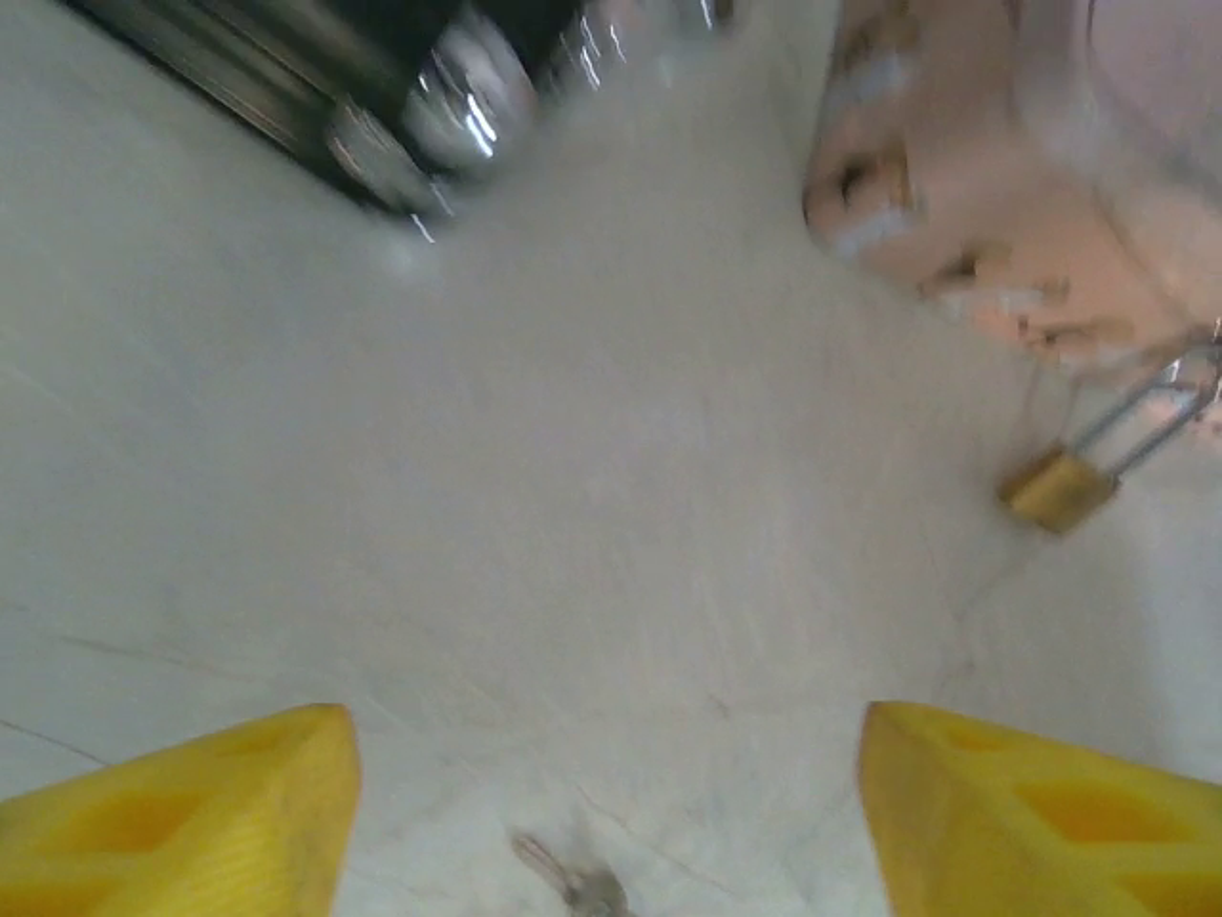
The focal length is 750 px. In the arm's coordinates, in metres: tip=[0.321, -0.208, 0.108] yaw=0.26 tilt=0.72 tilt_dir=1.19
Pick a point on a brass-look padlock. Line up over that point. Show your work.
Brass-look padlock: pixel (1056, 488)
Spot straight below the gripper: (423, 652)
Error right in the picture ~ 0.197 m
Error up in the picture ~ 0.041 m
Picture right, in the arm's axes = (cos(yaw), sin(yaw)) = (cos(0.26), sin(0.26)) = (0.966, 0.257)
Picture up, in the arm's axes = (-sin(yaw), cos(yaw)) = (-0.257, 0.966)
Move = error right * picture right + error up * picture up = 0.197 * (0.966, 0.257) + 0.041 * (-0.257, 0.966) = (0.180, 0.090) m
Target = tip + move = (0.321, -0.208) + (0.180, 0.090) = (0.501, -0.118) m
Distance to move = sqrt(0.180**2 + 0.090**2) = 0.201 m
Lined up to begin with (within 0.02 m)? 0.201 >= 0.02, so no
